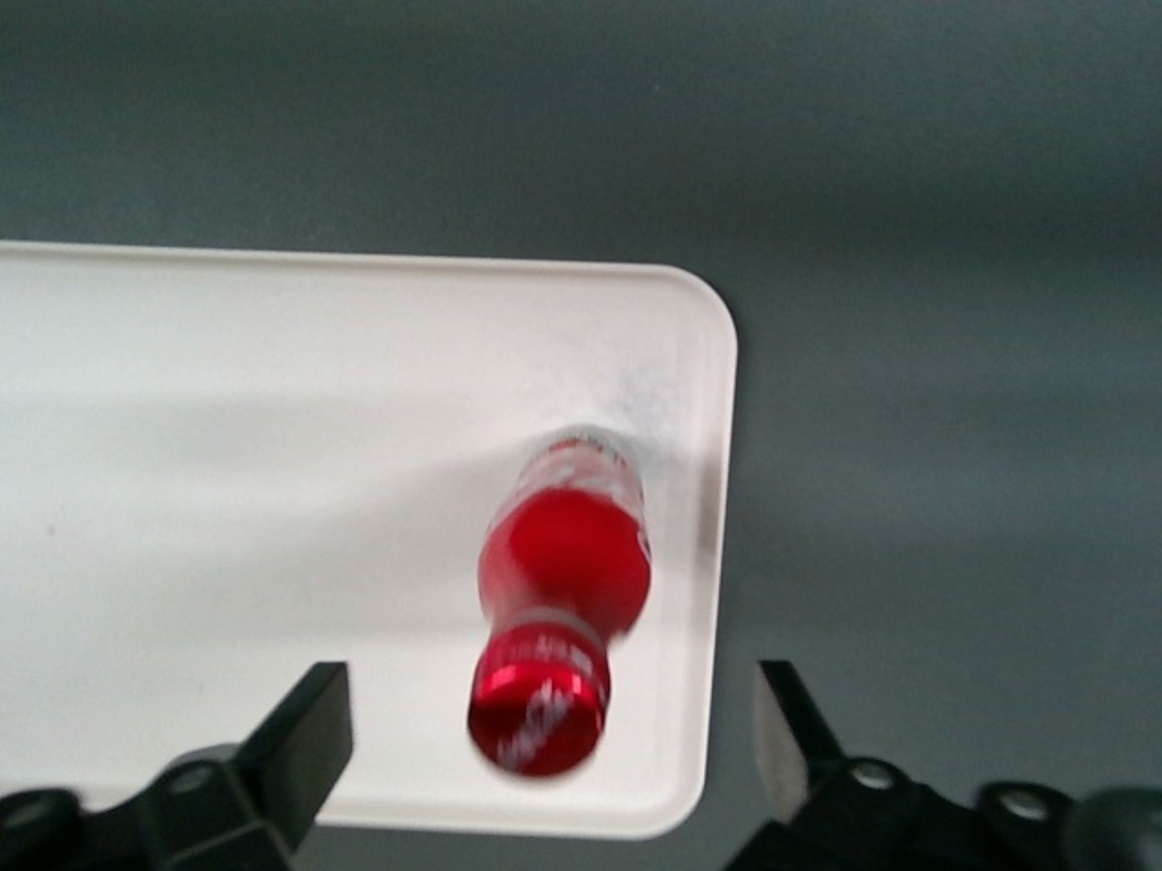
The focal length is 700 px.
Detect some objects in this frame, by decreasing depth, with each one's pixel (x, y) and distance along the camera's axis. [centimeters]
- white plastic tray: [224, 476]; 31.4 cm
- red plastic bottle: [563, 570]; 17.4 cm

